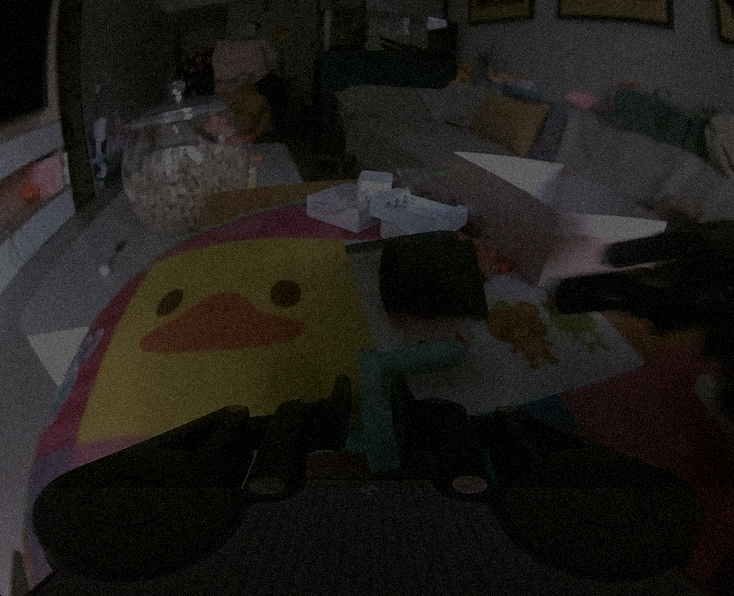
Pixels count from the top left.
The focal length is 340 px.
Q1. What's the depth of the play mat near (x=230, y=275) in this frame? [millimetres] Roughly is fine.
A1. 251 mm

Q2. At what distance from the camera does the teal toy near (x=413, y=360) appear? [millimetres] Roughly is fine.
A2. 179 mm

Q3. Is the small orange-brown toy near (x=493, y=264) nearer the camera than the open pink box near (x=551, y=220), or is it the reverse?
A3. The open pink box

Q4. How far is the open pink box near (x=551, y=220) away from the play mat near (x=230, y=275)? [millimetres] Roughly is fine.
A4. 255 mm

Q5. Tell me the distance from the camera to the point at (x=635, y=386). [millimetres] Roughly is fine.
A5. 176 mm

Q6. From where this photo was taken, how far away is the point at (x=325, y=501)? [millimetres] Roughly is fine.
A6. 55 mm

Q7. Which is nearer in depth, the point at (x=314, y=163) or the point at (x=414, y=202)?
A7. The point at (x=414, y=202)

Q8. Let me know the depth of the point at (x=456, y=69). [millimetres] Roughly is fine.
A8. 2000 mm

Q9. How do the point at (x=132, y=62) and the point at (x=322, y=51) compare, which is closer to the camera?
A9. The point at (x=322, y=51)

